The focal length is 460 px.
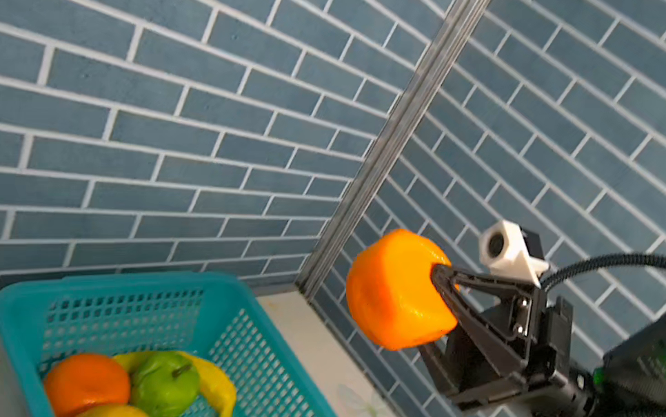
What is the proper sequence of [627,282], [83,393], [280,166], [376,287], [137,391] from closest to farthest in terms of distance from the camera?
1. [376,287]
2. [83,393]
3. [137,391]
4. [627,282]
5. [280,166]

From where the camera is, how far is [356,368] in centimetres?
77.7

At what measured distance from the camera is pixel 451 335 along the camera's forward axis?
1.116 feet

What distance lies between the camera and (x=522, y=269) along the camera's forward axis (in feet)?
1.167

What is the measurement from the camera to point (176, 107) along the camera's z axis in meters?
0.561

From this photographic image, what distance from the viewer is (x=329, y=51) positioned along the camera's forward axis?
0.640m

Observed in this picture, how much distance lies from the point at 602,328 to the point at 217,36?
1.920ft

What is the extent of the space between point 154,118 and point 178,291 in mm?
188

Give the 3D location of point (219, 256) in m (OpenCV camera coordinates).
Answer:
(-0.169, 0.076, 0.755)

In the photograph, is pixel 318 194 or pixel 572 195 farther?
pixel 318 194

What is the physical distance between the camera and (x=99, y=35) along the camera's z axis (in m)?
0.476

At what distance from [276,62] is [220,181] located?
0.167 meters

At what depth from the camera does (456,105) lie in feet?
2.451

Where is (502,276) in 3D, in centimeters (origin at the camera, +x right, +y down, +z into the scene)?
(11.9, 4.6, 30.7)

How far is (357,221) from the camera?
0.875 meters

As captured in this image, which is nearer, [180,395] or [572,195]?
[180,395]

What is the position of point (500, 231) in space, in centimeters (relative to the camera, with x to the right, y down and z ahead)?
(14.3, 2.0, 37.8)

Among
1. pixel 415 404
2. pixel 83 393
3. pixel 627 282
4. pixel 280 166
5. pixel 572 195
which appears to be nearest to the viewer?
pixel 83 393

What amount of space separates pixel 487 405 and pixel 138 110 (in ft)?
1.453

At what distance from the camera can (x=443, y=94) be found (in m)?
0.765

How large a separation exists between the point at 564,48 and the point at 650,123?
0.156 metres

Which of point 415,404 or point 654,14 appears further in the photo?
point 415,404

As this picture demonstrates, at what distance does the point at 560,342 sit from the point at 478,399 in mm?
74
